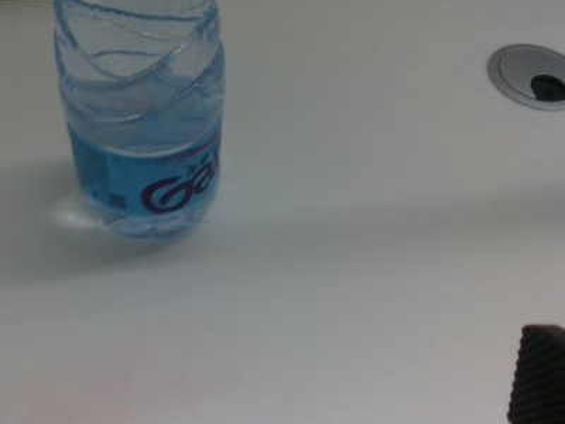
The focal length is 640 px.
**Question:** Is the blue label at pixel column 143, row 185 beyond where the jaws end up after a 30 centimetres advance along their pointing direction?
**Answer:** No

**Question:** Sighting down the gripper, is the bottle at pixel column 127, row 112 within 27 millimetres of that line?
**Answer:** No

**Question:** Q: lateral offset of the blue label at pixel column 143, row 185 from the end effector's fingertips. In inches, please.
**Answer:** 1.6 inches left

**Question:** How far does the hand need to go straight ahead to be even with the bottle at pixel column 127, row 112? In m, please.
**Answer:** 0.133 metres

